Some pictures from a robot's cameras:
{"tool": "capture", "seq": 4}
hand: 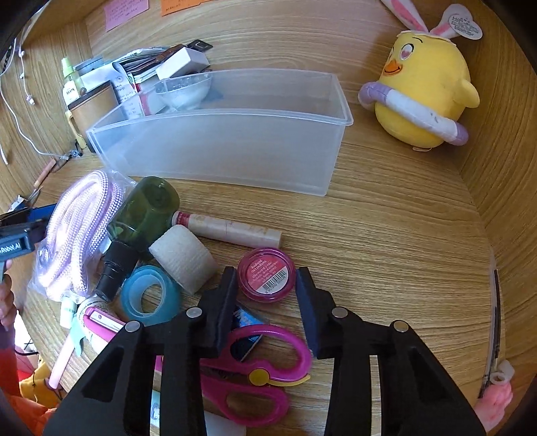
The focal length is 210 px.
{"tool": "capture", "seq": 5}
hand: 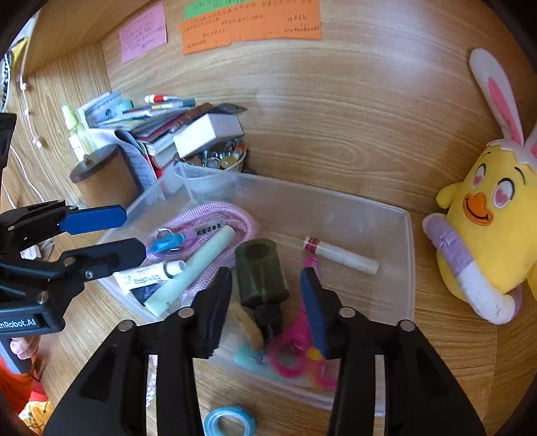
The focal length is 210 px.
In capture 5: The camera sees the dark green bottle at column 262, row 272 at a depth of 0.16 meters.
